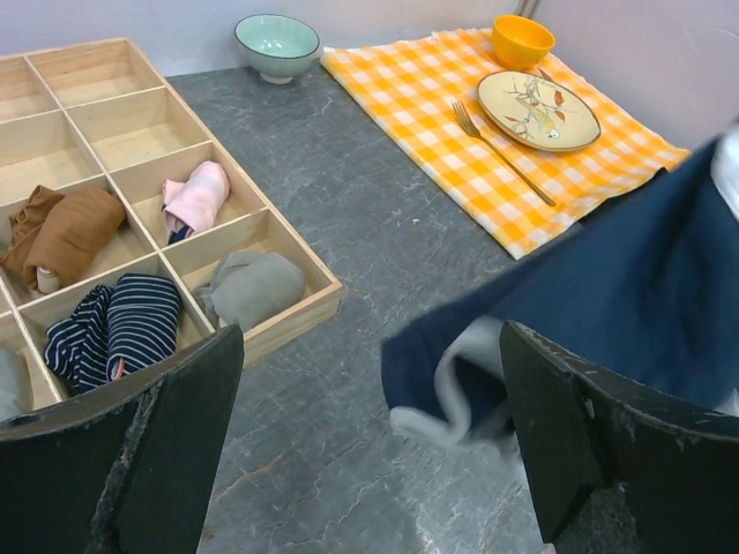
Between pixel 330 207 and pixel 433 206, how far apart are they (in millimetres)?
128

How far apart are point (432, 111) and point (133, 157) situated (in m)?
0.41

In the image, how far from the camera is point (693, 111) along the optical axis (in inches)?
28.83

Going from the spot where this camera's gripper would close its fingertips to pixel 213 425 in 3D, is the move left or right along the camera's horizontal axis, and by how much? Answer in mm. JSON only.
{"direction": "left", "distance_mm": 43}

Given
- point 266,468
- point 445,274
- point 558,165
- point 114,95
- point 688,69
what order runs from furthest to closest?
point 688,69, point 558,165, point 114,95, point 445,274, point 266,468

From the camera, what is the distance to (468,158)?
617 millimetres

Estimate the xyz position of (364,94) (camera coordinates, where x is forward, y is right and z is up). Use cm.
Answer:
(65.8, -1.7, 27.0)

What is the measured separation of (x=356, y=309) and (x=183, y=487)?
34.5cm

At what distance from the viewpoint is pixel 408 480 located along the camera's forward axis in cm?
36.3

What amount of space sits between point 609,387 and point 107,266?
0.44 metres

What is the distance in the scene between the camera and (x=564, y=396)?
9.9 cm

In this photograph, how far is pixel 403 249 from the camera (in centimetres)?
50.4

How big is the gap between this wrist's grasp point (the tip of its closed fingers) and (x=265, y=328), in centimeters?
23.1

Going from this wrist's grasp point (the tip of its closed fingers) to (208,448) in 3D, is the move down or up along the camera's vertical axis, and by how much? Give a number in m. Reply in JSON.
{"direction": "down", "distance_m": 0.026}

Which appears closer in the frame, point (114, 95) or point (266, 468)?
point (266, 468)

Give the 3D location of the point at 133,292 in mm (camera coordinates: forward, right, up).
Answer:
(359, -194, -11)

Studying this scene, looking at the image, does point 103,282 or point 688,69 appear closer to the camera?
point 103,282

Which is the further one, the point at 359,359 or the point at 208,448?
the point at 359,359

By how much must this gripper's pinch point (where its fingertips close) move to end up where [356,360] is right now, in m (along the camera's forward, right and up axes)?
(0.266, -0.016, -0.056)

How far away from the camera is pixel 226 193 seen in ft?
1.56

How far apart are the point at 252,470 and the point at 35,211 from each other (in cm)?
29.0

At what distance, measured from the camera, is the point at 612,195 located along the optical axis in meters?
0.61

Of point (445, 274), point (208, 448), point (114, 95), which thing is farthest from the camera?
point (114, 95)

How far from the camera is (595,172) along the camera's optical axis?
0.66 m

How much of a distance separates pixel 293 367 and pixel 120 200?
0.22 meters

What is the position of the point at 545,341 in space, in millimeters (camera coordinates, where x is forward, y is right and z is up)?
(123, 46, -17)

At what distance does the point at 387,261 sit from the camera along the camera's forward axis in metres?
0.49
